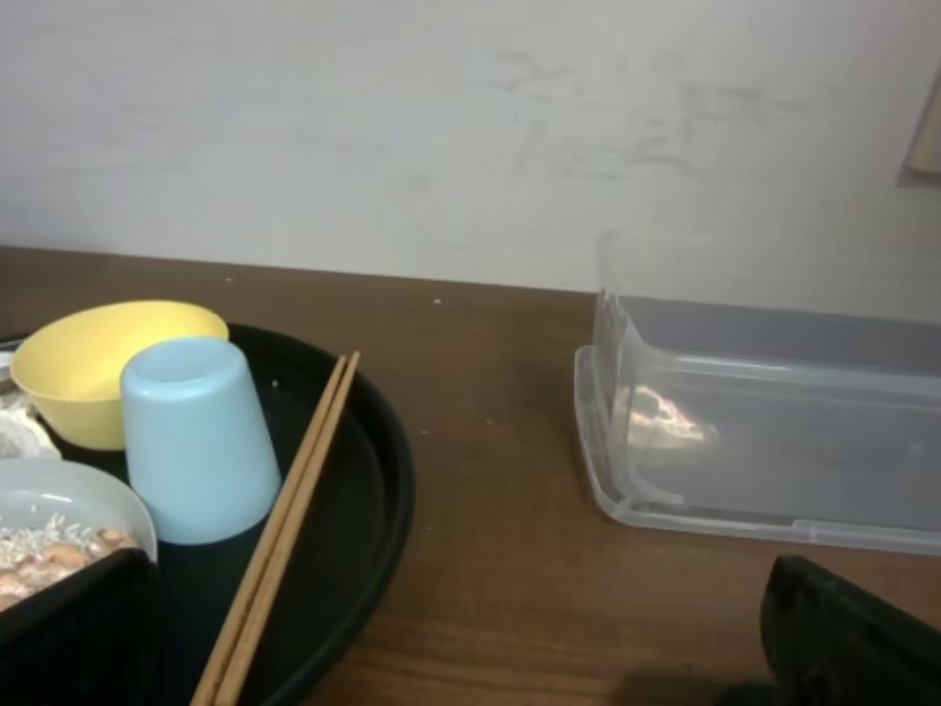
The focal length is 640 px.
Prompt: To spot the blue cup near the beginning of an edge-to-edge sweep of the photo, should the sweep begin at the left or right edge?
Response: left

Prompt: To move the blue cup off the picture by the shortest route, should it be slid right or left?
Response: left

